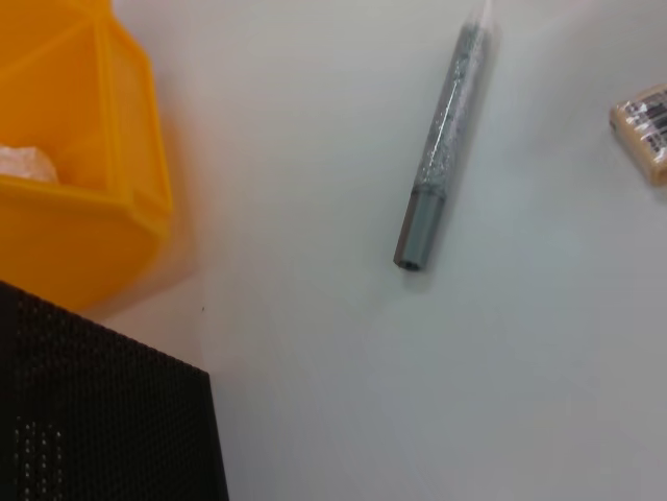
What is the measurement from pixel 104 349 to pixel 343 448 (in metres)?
0.090

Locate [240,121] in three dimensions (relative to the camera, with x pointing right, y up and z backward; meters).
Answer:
(-0.044, 0.067, -0.325)

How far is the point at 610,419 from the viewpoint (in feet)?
0.648

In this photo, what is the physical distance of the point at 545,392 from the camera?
0.209 metres

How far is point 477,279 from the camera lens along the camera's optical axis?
0.235 meters

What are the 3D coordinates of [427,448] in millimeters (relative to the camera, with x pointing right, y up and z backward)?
(34, -66, -217)

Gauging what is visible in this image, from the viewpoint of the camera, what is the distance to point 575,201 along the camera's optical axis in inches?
9.15

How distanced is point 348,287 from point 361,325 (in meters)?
0.018

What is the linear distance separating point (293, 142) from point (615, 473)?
19.3 cm

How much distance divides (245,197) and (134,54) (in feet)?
0.315

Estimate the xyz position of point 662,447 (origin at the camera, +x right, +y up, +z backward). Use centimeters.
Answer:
(9.9, -5.7, -18.9)

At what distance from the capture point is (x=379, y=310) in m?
0.246

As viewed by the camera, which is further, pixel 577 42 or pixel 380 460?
pixel 577 42

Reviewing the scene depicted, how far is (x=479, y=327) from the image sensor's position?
227 millimetres

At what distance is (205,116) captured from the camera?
0.338 meters

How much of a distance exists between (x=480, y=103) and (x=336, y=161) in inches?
2.64

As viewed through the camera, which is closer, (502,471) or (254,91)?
(502,471)

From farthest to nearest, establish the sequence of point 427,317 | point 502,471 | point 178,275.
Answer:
1. point 178,275
2. point 427,317
3. point 502,471

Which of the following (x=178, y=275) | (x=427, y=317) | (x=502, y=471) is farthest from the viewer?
(x=178, y=275)

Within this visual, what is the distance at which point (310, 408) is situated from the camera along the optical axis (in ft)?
0.791

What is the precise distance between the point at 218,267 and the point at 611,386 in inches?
6.63

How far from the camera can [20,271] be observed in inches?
10.55

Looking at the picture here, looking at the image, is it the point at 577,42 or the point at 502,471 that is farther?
the point at 577,42
